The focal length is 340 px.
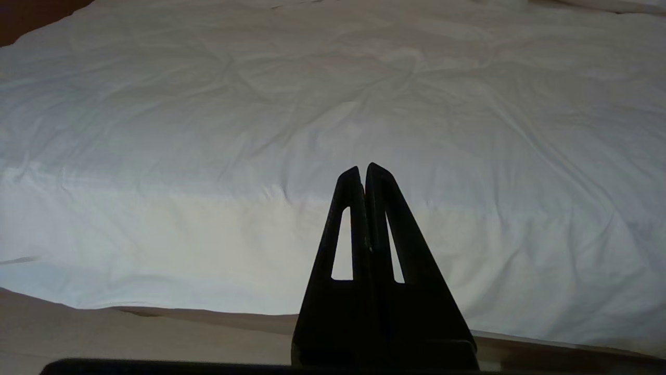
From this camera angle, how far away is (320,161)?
0.391 m

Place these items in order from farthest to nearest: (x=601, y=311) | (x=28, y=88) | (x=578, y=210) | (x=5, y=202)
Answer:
(x=28, y=88), (x=5, y=202), (x=601, y=311), (x=578, y=210)

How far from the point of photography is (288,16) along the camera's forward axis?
0.732 meters

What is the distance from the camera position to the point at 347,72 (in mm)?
525

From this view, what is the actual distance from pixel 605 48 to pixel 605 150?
0.313 meters

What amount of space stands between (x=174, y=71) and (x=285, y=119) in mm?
244

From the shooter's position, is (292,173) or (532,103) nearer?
(292,173)

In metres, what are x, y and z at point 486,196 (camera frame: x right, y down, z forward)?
(0.161, 0.005, 0.363)

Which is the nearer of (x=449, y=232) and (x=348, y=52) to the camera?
(x=449, y=232)

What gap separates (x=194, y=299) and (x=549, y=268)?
48.1cm

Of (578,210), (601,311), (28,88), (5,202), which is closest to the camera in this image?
(578,210)

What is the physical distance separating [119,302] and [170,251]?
0.607ft

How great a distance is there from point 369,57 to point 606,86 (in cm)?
35.1

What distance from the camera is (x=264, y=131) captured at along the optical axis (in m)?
0.420

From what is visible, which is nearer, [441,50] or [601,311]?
[601,311]

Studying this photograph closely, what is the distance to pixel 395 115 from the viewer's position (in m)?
0.427

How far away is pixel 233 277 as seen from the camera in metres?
0.465

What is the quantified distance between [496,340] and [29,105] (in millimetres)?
741

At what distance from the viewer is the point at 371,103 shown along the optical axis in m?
0.446

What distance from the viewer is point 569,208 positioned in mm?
349

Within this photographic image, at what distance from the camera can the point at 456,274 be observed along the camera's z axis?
412 mm

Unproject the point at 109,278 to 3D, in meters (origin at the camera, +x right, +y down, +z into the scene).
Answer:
(-0.364, 0.140, 0.541)

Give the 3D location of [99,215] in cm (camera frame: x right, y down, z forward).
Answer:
(-31.1, 3.3, 44.3)
